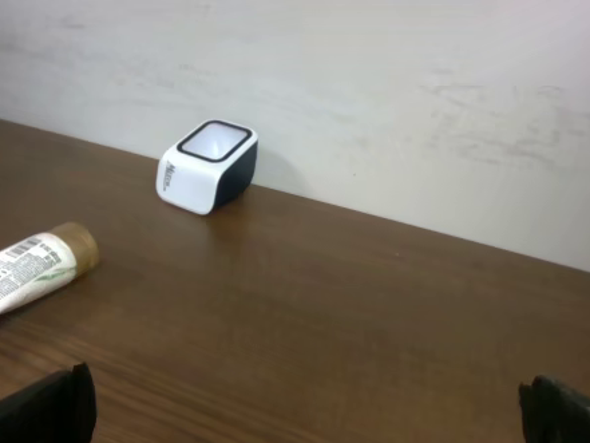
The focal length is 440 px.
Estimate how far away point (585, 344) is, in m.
0.439
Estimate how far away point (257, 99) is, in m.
0.614
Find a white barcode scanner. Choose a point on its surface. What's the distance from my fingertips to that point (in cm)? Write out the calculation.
Where the fingertips would meet: at (297, 398), depth ≈ 9.5 cm
White barcode scanner: at (205, 173), depth ≈ 52.5 cm
Ahead = object depth - fingertip depth = 52.5 - 9.5 = 43.0 cm
Right of the fingertips ≈ -11.2 cm
Down from the fingertips ≈ -11.5 cm
Straight-line distance = sqrt(ahead^2 + right^2 + down^2) = sqrt(43.0^2 + (-11.2)^2 + (-11.5)^2) = 45.9 cm
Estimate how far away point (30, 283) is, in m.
0.334
